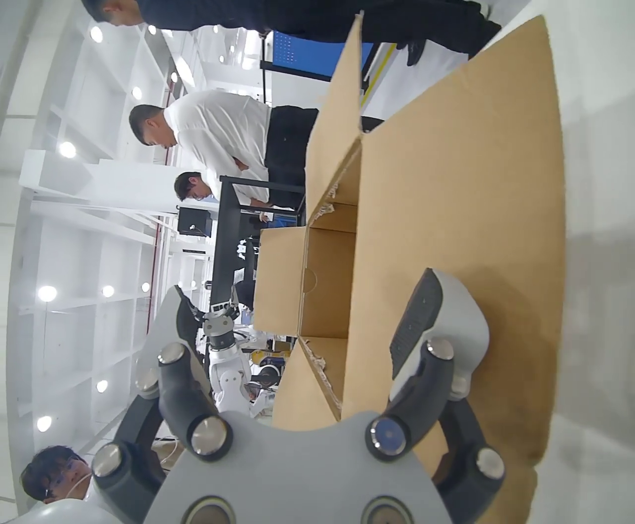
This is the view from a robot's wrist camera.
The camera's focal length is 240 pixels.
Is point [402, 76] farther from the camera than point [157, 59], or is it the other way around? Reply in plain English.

Farther: point [157, 59]

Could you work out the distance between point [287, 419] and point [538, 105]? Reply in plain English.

They're about 0.383 metres apart.

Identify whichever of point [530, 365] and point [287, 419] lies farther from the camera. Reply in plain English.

The more distant is point [287, 419].

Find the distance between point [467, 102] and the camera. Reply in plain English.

Close to 0.119 metres.

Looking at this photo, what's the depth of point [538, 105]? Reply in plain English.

Approximately 0.091 metres.

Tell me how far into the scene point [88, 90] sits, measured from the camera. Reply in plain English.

Close to 3.333 metres.

